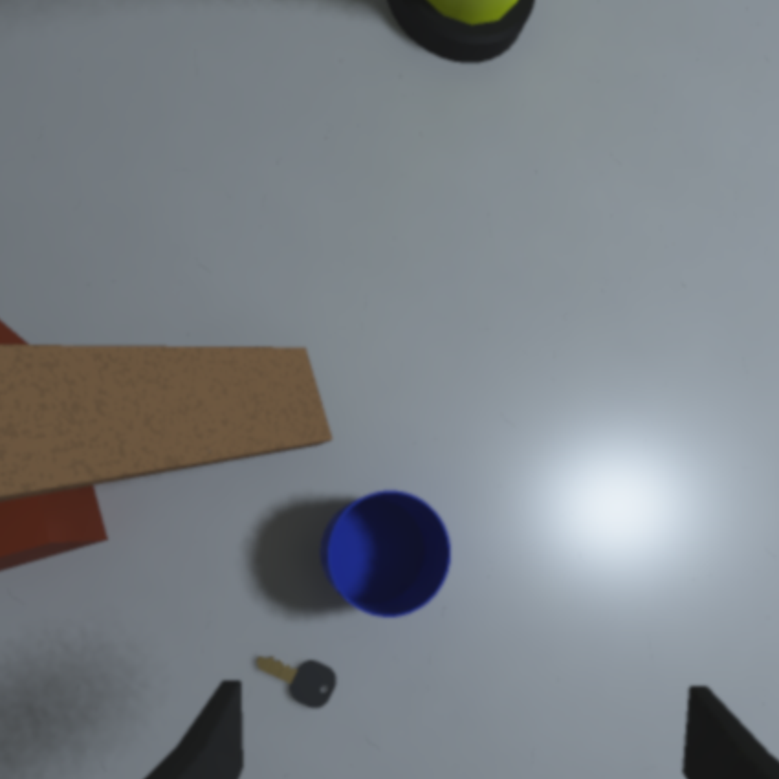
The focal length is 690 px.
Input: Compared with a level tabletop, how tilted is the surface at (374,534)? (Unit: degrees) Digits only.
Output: 0
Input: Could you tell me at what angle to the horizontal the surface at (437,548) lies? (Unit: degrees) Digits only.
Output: 89
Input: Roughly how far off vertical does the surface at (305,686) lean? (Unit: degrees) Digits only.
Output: 90
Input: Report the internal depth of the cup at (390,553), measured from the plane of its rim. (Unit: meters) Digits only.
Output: 0.045
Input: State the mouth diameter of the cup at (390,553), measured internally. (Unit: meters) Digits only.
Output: 0.055
